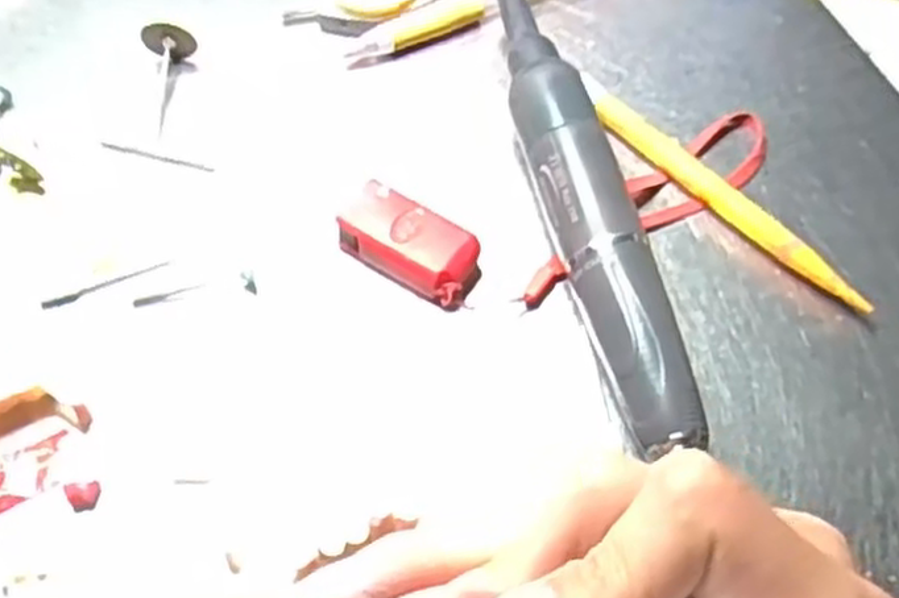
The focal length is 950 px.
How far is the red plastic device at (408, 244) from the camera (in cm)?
30.3
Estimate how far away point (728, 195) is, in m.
0.311
